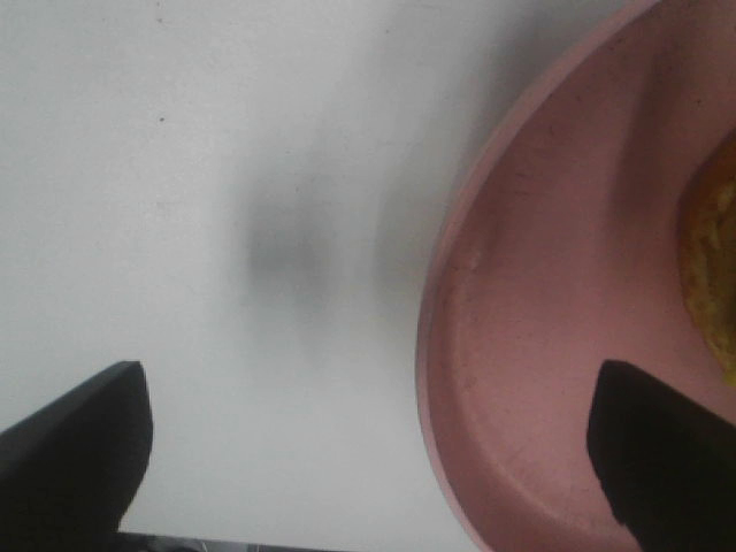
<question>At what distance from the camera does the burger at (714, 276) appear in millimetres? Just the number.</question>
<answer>160</answer>
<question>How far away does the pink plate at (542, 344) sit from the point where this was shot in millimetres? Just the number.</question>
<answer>178</answer>
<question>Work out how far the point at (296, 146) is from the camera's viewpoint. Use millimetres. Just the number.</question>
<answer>160</answer>
